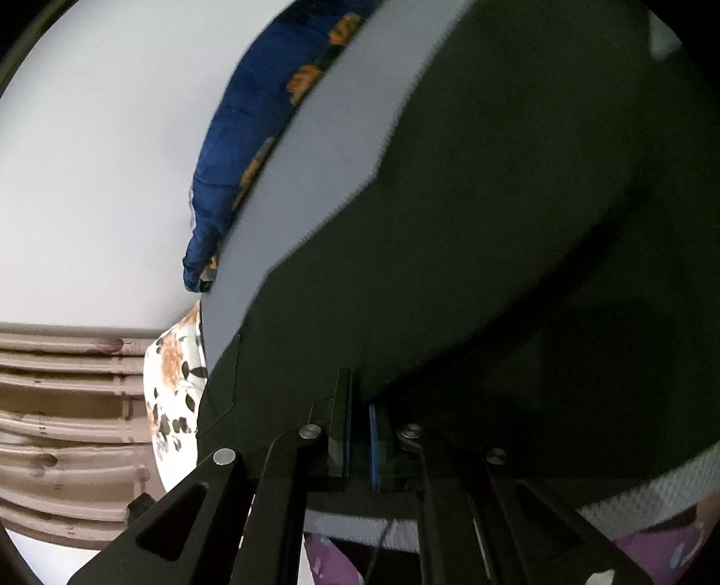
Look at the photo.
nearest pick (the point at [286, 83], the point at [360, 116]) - the point at [360, 116]
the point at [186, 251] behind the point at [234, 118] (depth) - 24.9 centimeters
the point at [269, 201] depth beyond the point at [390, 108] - 17.4 centimeters
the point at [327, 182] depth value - 26.3 centimeters
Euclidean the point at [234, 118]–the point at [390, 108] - 27.1 centimeters
